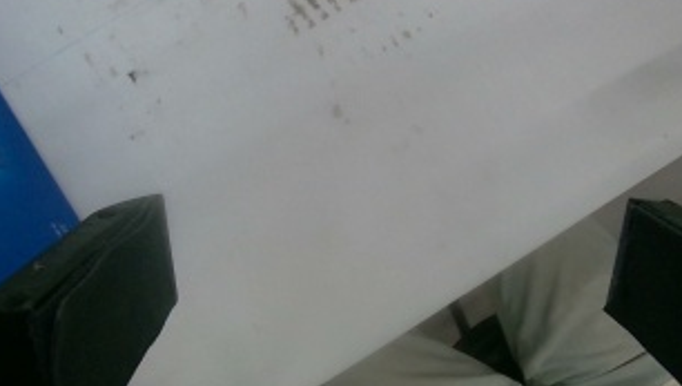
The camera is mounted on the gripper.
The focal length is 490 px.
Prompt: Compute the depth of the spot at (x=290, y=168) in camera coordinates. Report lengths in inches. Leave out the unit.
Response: 13.6

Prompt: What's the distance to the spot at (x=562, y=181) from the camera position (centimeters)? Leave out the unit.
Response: 35.9

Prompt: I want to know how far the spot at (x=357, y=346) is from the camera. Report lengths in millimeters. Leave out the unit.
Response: 352

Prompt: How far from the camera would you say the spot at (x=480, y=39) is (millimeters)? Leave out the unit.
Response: 353

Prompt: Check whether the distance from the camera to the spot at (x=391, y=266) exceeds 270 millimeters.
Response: Yes

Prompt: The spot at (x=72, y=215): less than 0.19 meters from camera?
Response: No

